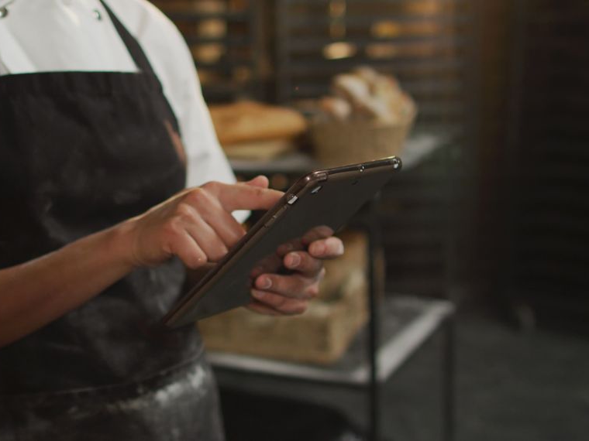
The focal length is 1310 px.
the digital tablet span	0.240 metres
camera depth of the digital tablet	1.102 metres
